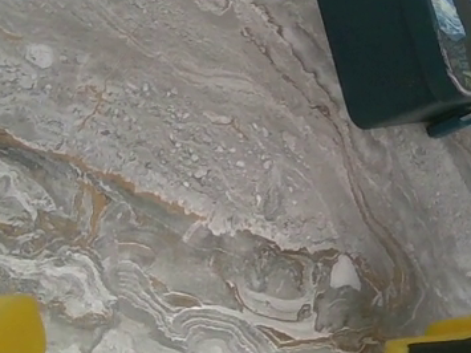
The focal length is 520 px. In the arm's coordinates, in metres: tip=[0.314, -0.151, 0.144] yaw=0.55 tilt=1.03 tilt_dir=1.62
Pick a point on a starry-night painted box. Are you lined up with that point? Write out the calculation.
Starry-night painted box: pixel (443, 16)
Where the gripper would land if lowered straight down: (74, 337)
Error right in the image ≈ 0.134 m
Error up in the image ≈ 0.153 m
Image right, in the arm's axes = (cos(yaw), sin(yaw)) = (cos(0.55), sin(0.55)) = (0.853, 0.523)
Image up, in the arm's axes = (-sin(yaw), cos(yaw)) = (-0.523, 0.853)
Move = error right · image right + error up · image up = 0.134 · (0.853, 0.523) + 0.153 · (-0.523, 0.853) = (0.034, 0.201) m
New position = tip + move = (0.314, -0.151) + (0.034, 0.201) = (0.348, 0.050) m
Length of the move = √(0.034² + 0.201²) = 0.204 m
Lined up (within 0.02 m)? 0.204 ≥ 0.02, so no
